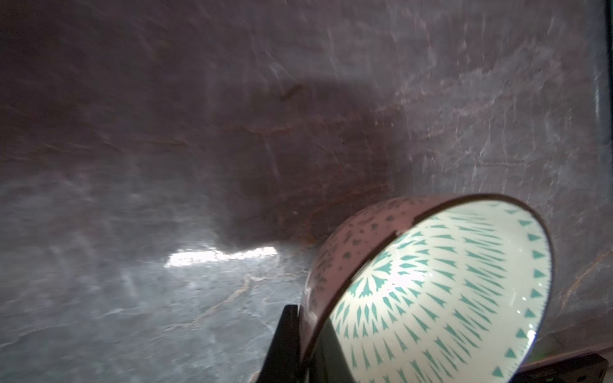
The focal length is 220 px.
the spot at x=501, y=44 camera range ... 157 mm.
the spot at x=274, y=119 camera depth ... 130 mm.
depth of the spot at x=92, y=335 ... 127 mm.
